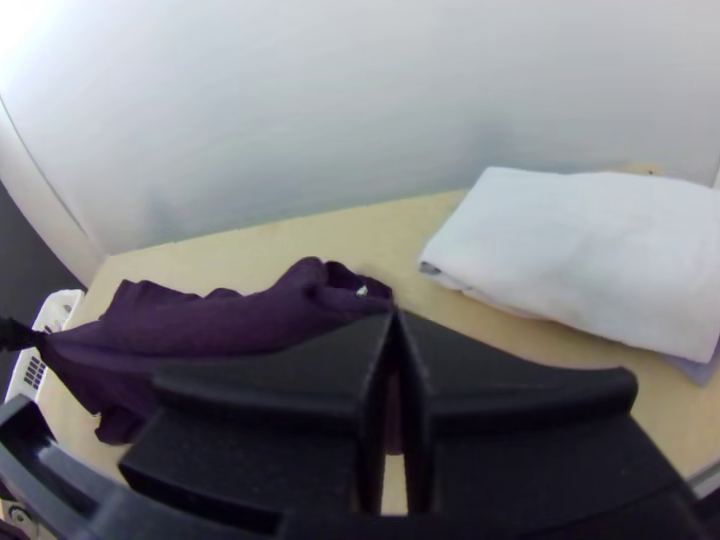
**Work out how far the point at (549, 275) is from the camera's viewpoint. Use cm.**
25.8 cm from the camera.

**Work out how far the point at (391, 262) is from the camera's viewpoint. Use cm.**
41.4 cm from the camera.

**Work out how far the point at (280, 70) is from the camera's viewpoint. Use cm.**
46.6 cm from the camera.

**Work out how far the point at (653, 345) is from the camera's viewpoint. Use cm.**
19.0 cm from the camera.

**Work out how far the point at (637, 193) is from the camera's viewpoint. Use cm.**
23.4 cm from the camera.

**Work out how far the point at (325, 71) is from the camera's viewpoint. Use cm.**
46.1 cm from the camera.

